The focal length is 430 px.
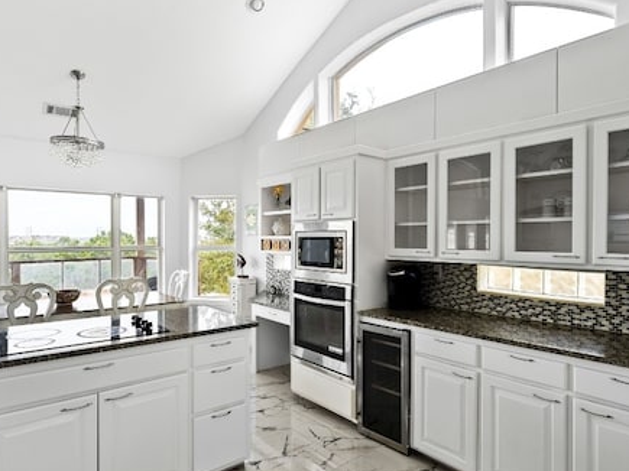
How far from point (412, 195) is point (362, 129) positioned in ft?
2.85

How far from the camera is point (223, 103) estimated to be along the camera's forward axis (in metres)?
5.01

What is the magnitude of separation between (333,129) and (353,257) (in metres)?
1.42

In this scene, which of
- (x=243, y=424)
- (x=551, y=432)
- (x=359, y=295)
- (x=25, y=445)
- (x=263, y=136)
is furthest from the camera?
(x=263, y=136)

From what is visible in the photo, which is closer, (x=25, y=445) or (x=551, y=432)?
(x=25, y=445)

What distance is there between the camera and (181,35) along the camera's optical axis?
12.6 ft

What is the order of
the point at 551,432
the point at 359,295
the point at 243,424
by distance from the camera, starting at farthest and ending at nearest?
the point at 359,295 → the point at 243,424 → the point at 551,432

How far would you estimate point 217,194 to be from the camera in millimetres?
5904

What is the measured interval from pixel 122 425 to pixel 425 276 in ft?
7.83

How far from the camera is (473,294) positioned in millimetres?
3195

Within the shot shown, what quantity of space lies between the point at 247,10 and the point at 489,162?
2.50 m

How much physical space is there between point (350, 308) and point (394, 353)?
19.0 inches

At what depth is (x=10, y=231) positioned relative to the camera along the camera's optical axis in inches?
196

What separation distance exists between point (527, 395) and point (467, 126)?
1801mm

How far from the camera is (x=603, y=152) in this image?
2.30 meters

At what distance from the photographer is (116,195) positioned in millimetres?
5731

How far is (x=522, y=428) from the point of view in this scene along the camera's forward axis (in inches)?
90.6

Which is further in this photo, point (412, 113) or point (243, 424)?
point (412, 113)

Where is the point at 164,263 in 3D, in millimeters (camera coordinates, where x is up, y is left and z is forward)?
(-404, 2150, 6048)

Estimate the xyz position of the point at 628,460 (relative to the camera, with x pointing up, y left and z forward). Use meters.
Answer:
(-1.00, -1.39, 1.93)

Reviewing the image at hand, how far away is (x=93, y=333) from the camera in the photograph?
2.32 metres

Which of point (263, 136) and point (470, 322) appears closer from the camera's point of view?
point (470, 322)

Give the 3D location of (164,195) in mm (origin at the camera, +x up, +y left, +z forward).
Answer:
(567, 2157, 6091)
